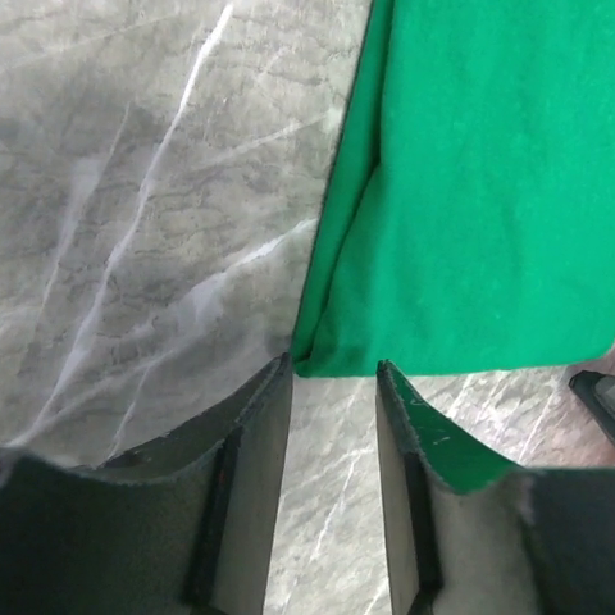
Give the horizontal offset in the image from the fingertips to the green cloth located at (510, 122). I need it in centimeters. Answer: 6.5cm to the right
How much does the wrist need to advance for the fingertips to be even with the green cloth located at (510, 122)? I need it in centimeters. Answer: roughly 9.8cm
